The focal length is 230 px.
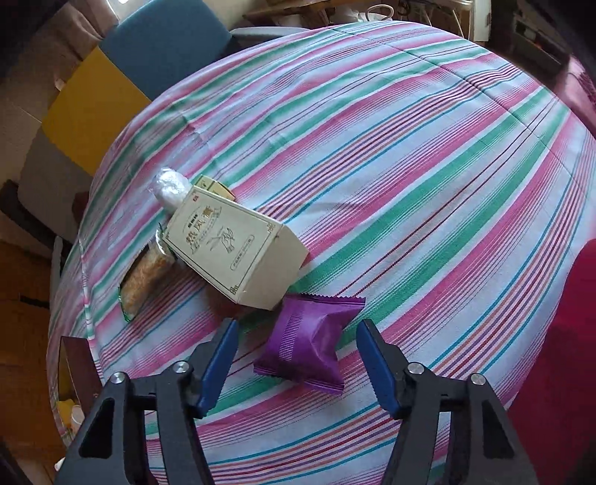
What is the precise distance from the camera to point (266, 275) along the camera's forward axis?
13.4 centimetres

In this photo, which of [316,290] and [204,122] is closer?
[316,290]

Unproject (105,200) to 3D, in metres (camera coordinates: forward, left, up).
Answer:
(0.302, 0.352, 0.112)

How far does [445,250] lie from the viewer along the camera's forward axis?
13.5 centimetres

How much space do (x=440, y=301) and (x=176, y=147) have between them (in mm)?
369

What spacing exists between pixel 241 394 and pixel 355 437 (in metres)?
0.091

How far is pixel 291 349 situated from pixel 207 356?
1.97 inches

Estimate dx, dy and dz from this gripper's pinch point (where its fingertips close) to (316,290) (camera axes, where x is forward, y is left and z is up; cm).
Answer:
(3.0, -1.3, 1.6)

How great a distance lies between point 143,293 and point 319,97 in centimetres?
29.1

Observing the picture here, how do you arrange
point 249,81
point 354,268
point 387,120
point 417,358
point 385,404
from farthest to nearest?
point 249,81, point 387,120, point 354,268, point 417,358, point 385,404

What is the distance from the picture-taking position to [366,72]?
0.209 metres

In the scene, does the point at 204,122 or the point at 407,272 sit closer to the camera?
the point at 407,272

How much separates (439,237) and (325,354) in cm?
11.1

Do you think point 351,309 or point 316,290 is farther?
point 316,290

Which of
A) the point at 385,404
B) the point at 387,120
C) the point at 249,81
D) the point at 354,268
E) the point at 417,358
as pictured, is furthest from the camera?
the point at 249,81

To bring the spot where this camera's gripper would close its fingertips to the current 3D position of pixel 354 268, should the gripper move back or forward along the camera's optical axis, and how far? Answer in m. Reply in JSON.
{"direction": "forward", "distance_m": 0.025}

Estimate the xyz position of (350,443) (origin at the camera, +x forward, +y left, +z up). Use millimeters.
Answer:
(117, -37, -125)

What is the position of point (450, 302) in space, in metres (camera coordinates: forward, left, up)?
(0.124, -0.101, -0.027)

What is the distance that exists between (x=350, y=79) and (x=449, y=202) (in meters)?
0.201

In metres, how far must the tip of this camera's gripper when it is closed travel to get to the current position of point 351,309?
0.033

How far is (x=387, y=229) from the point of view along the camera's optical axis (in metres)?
0.154

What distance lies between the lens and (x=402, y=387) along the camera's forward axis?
68 millimetres

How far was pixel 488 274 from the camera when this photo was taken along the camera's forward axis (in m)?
0.118

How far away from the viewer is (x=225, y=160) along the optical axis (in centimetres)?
23.3

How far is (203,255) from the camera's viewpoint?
139mm

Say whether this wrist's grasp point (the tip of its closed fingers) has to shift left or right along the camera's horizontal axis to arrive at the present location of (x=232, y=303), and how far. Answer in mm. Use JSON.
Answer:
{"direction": "left", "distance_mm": 53}

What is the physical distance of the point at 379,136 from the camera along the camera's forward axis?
0.178 m
